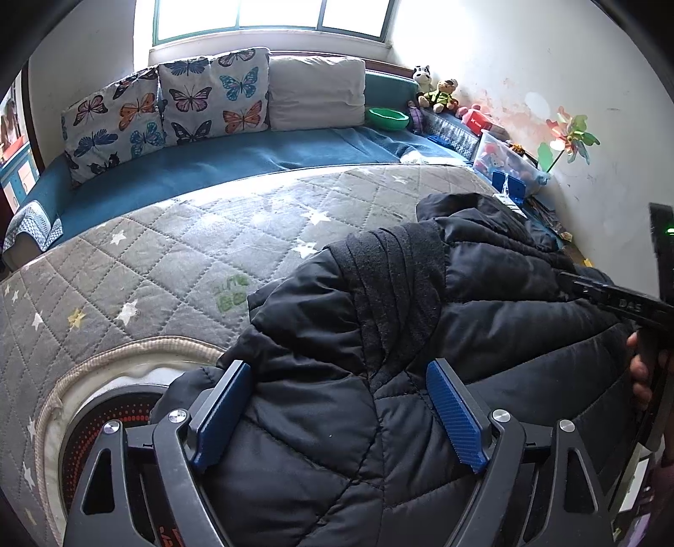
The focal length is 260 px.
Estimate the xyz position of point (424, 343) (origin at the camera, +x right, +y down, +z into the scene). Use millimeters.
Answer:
(50, 30, 134)

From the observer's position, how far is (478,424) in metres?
0.065

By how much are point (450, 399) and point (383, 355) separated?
46 millimetres

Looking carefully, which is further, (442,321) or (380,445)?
(442,321)

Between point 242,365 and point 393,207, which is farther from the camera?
point 393,207

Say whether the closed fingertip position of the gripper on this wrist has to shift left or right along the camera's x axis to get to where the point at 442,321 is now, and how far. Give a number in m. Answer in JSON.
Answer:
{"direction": "right", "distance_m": 0.063}

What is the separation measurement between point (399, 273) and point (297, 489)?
120mm

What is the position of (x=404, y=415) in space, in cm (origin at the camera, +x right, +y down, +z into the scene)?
(3.2, 5.7, 10.4)

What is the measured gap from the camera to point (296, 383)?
0.361 ft

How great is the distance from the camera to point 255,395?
10.7 centimetres

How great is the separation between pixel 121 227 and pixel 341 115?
5.047 feet

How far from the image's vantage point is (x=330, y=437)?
9.3cm

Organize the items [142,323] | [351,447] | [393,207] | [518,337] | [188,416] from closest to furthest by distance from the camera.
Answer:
[188,416]
[351,447]
[518,337]
[142,323]
[393,207]

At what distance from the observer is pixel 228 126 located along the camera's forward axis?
0.977 metres

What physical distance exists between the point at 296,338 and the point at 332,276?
3.7 centimetres

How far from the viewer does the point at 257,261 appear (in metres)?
0.239

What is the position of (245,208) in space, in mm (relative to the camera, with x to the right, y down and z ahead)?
(-107, -98, 282)

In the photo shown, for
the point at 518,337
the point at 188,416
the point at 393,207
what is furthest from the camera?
the point at 393,207

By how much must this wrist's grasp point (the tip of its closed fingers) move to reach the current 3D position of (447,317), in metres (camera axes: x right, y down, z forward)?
(0.067, -0.019, 0.009)

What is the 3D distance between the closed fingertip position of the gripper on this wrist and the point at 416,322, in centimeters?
5.0

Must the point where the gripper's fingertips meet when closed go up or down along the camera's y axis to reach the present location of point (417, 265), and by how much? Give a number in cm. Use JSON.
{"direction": "up", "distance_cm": 5.0}

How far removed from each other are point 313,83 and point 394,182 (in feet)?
4.165

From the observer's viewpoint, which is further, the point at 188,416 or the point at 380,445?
the point at 380,445

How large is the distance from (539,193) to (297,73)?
1.524 meters

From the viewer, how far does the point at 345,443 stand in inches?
3.61

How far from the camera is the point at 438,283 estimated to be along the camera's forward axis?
149mm

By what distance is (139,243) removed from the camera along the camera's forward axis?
0.237m
